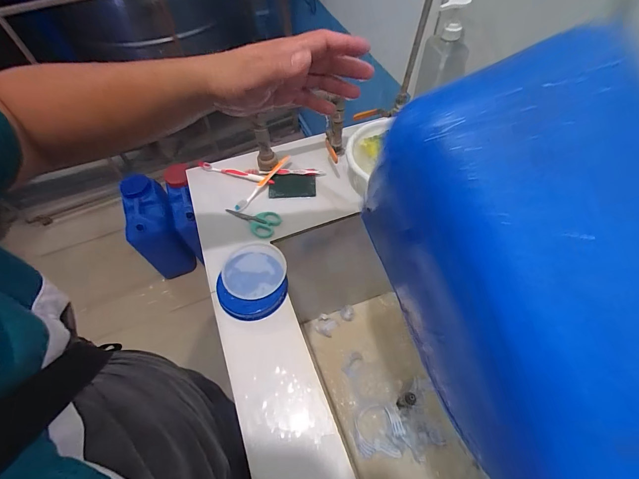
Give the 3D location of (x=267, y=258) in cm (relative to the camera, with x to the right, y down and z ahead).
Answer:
(-9.4, 3.4, 56.8)

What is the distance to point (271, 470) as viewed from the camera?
41.2 centimetres

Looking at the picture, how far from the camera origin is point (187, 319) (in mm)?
1480

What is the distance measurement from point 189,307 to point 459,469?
122.3 cm

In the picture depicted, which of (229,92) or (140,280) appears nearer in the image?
(229,92)

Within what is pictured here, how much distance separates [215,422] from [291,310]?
0.199 m

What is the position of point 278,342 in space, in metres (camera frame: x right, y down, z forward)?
(-0.067, 0.168, 0.508)

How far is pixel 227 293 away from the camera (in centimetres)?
53.4

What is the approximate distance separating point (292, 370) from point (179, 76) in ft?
1.340

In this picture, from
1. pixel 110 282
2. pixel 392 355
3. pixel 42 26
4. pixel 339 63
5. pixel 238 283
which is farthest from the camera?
pixel 110 282

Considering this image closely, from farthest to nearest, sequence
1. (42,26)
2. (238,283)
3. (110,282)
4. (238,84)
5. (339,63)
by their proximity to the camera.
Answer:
(110,282), (42,26), (238,283), (339,63), (238,84)

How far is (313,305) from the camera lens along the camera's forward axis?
918 mm

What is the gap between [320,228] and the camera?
26.37 inches

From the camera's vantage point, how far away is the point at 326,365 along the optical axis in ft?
2.861

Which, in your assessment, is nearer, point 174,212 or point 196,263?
point 174,212

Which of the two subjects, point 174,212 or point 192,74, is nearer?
point 192,74

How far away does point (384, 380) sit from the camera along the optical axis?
2.787 ft

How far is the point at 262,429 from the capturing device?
44.1 cm

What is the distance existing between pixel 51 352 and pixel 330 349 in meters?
0.717

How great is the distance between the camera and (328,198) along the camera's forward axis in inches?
26.59

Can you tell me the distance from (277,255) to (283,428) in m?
0.271

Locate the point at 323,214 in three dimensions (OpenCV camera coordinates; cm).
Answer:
(0.9, -5.2, 64.8)

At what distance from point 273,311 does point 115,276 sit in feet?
4.577
